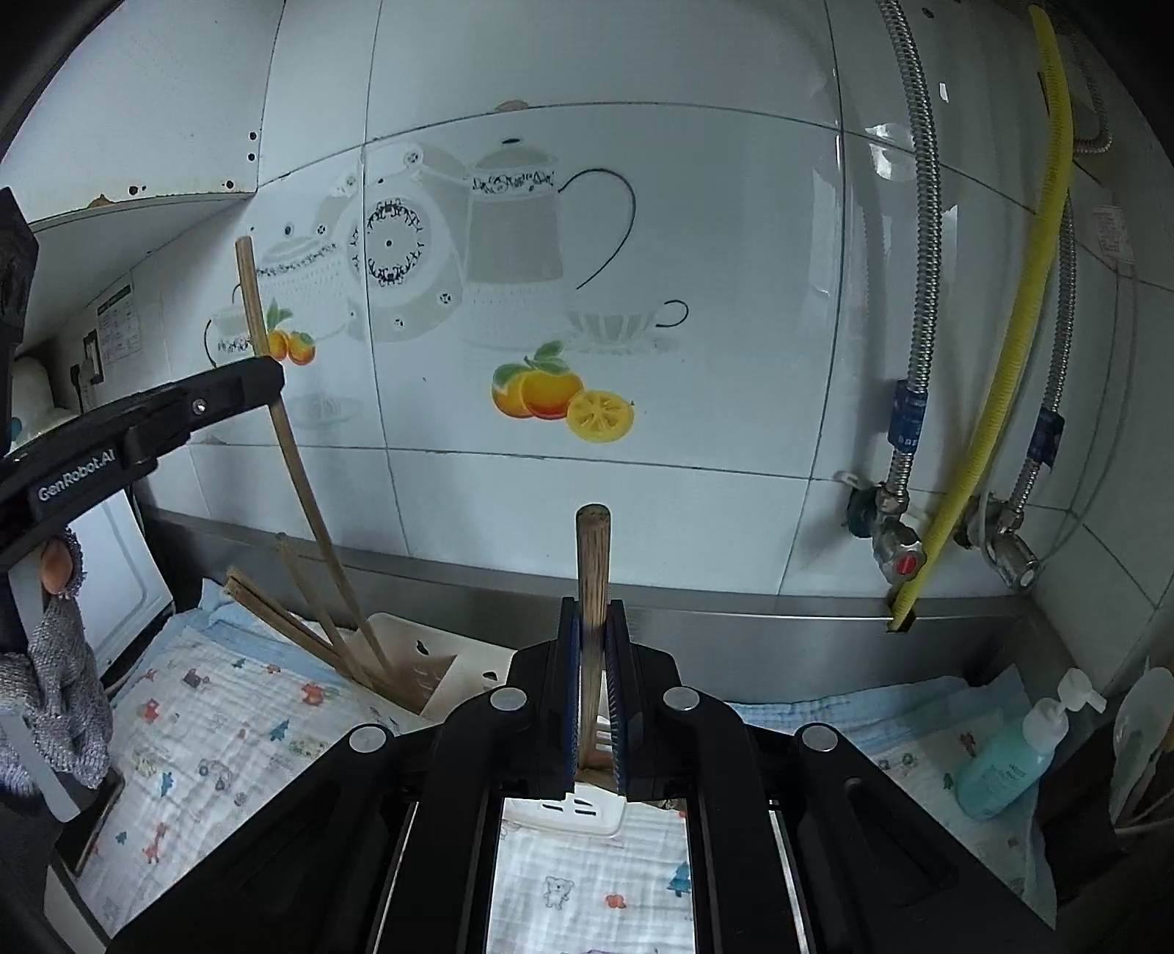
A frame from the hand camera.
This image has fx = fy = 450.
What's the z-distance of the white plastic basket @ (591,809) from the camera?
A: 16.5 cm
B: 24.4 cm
B

